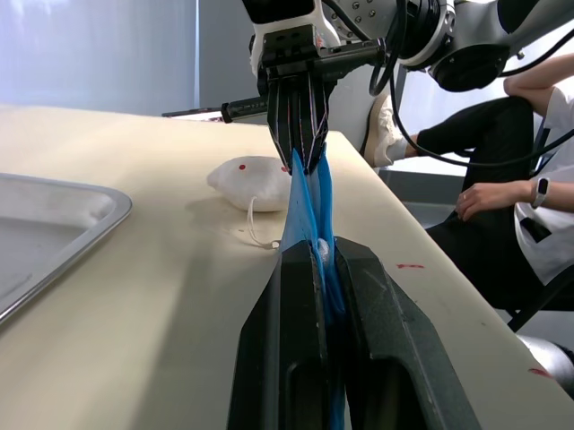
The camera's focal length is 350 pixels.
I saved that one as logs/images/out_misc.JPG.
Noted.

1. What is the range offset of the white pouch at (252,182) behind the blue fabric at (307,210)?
Taking the blue fabric at (307,210) as the reference, the white pouch at (252,182) is farther away by 19.0 cm.
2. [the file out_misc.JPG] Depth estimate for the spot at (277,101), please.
The range from the camera to the spot at (277,101) is 21.7 cm.
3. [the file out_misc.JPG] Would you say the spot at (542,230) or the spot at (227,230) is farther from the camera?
When the spot at (542,230) and the spot at (227,230) are compared by camera distance, the farther is the spot at (542,230).
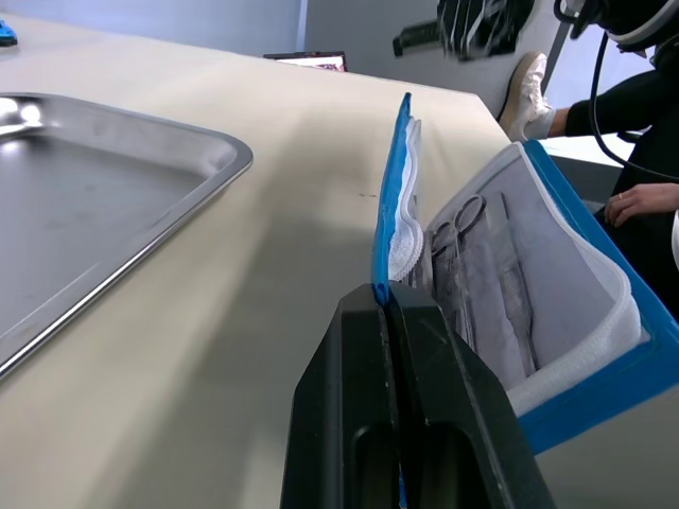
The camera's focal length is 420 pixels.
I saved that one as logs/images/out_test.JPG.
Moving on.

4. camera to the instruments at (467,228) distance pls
In this image, the depth of the instruments at (467,228) is roughly 19.3 cm.
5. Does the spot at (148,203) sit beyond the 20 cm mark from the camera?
Yep.
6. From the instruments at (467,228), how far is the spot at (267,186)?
Measured point to point, the instruments at (467,228) and the spot at (267,186) are 15.8 cm apart.
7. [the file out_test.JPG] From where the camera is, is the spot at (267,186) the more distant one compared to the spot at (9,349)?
Yep.
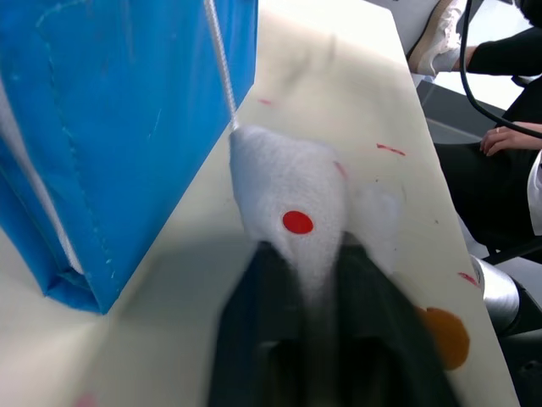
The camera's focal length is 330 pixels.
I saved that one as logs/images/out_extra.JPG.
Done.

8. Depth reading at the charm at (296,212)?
The distance from the camera to the charm at (296,212) comes out to 7.9 cm.
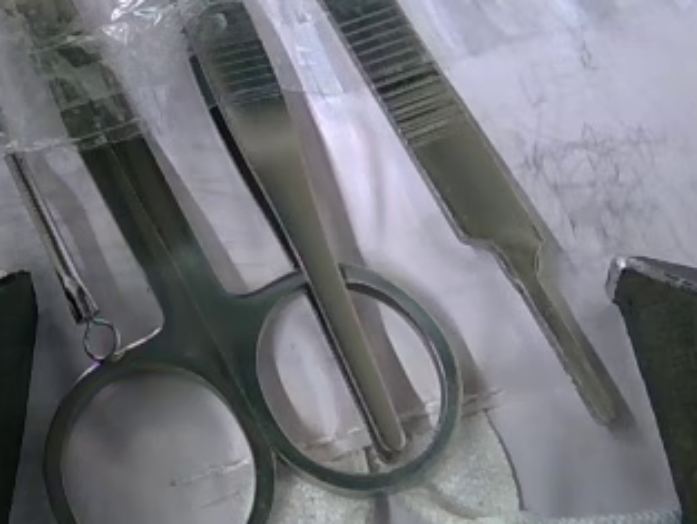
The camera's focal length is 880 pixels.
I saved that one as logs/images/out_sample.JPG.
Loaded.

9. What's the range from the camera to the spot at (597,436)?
Looking through the camera, the spot at (597,436) is about 10.1 cm away.
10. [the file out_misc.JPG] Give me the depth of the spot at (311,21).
In camera coordinates, the spot at (311,21) has a depth of 22.4 cm.
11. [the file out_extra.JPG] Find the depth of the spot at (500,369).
The spot at (500,369) lies at roughly 12.1 cm from the camera.
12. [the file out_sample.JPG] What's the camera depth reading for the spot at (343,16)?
Seen from the camera, the spot at (343,16) lies at a depth of 12.5 cm.
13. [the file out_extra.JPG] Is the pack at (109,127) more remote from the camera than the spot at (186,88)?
Nope.
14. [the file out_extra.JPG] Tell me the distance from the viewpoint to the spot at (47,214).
The camera sees the spot at (47,214) at a depth of 7.4 cm.
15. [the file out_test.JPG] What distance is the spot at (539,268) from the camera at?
Seen from the camera, the spot at (539,268) lies at a depth of 13.4 cm.
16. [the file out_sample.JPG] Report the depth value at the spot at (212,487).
The distance from the camera to the spot at (212,487) is 9.5 cm.
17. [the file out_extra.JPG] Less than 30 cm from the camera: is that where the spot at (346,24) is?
Nope.
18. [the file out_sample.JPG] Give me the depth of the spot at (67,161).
The camera depth at the spot at (67,161) is 10.8 cm.
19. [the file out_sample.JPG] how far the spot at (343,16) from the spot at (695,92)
As the crow flies, the spot at (343,16) to the spot at (695,92) is 4.8 cm.
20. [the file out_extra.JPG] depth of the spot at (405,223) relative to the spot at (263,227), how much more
Taking the spot at (263,227) as the reference, the spot at (405,223) is farther away by 9.0 cm.
